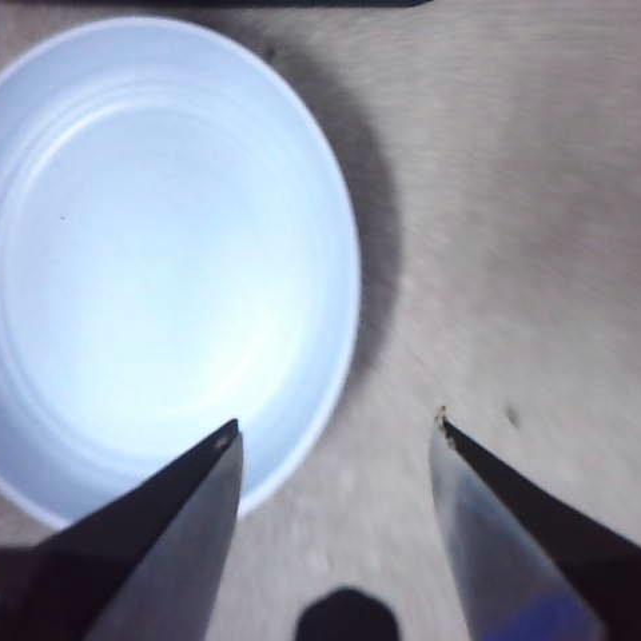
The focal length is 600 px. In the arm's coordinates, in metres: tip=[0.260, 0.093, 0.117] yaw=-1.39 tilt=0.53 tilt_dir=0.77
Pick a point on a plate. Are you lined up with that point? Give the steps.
Plate: at (138, 253)
Where the gripper would land: (426, 415)
Gap right in the picture ~ -0.124 m
Gap up in the picture ~ 0.064 m
Picture right, in the arm's axes = (cos(yaw), sin(yaw)) = (cos(-1.39), sin(-1.39)) = (0.180, -0.984)
Picture up, in the arm's axes = (-sin(yaw), cos(yaw)) = (0.984, 0.180)
Move = gap right * picture right + gap up * picture up = -0.124 * (0.180, -0.984) + 0.064 * (0.984, 0.180) = (0.041, 0.134) m
Target = tip + move = (0.260, 0.093) + (0.041, 0.134) = (0.301, 0.227) m
Distance to move = sqrt(0.041**2 + 0.134**2) = 0.140 m
Lined up (within 0.02 m)? 0.140 >= 0.02, so no
